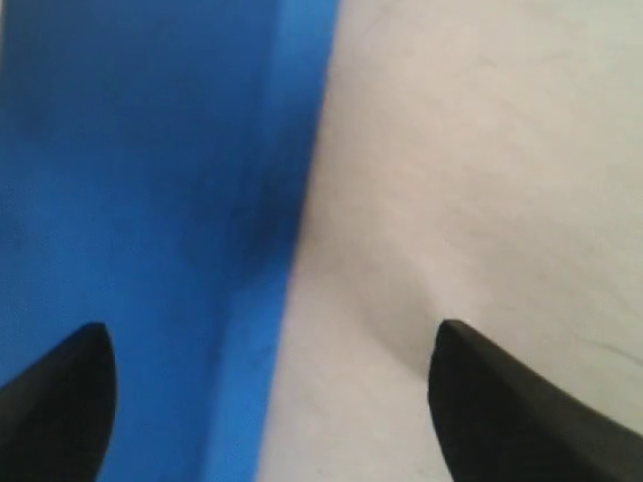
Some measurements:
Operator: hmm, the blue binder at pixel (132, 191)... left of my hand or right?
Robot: left
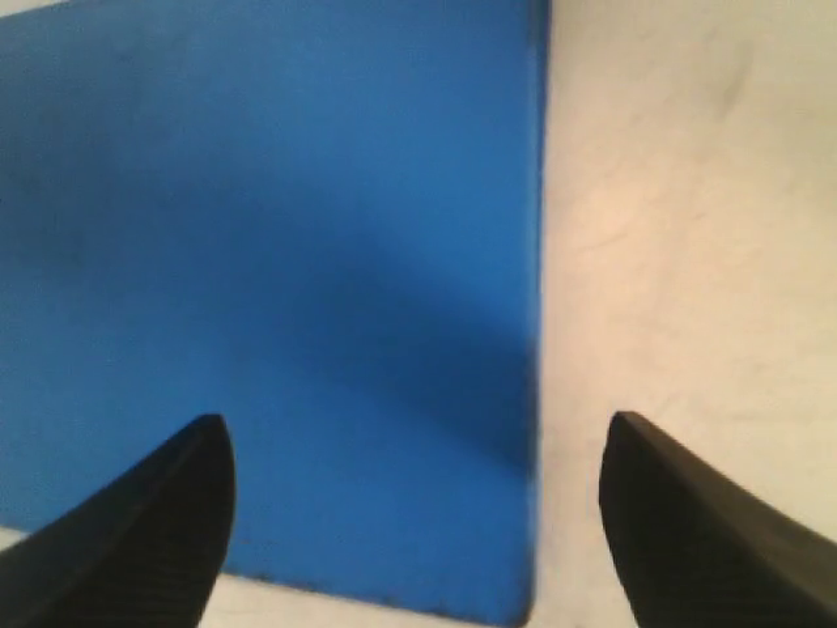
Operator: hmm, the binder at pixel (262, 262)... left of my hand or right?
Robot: left
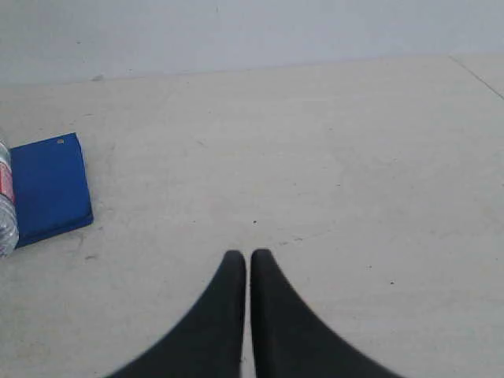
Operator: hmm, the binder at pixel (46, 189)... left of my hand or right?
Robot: left
